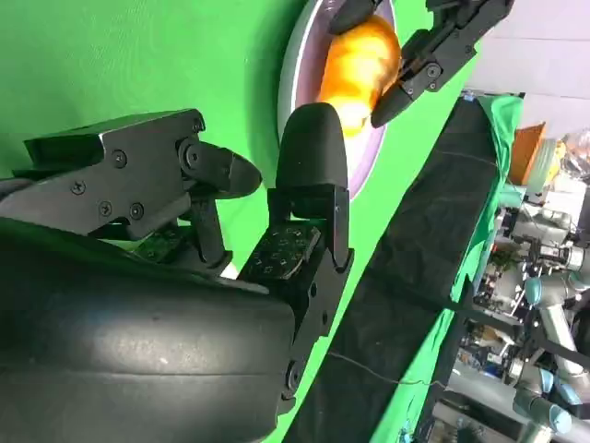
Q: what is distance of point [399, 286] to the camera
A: 0.881 meters
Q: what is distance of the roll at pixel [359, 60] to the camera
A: 0.241 meters
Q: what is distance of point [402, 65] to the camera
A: 0.254 meters
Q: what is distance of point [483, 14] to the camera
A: 0.228 meters
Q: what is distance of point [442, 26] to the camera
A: 0.235 meters
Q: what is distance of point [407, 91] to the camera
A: 0.249 meters
